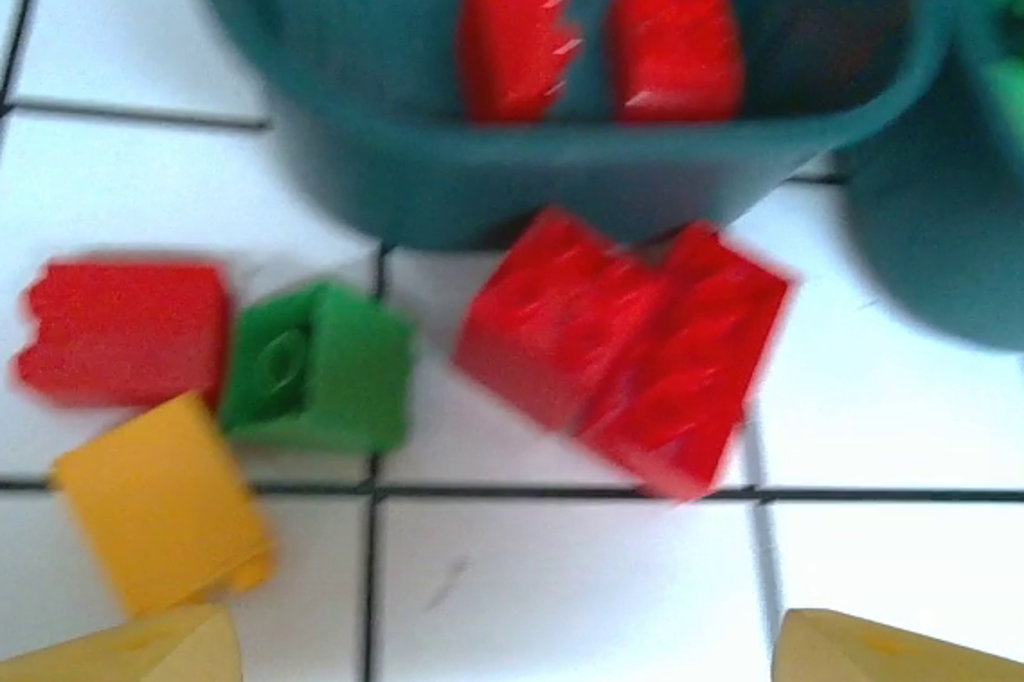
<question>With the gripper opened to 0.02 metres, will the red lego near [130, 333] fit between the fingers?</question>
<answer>No.</answer>
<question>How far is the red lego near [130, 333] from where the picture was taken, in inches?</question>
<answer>It's roughly 6.1 inches from the lens.</answer>
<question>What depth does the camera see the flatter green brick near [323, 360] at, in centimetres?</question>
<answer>Around 14.8 centimetres.</answer>
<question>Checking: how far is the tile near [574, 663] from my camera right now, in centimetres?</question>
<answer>16.5 centimetres or so.</answer>
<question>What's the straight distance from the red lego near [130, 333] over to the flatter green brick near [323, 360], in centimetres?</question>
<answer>Approximately 4.6 centimetres.</answer>
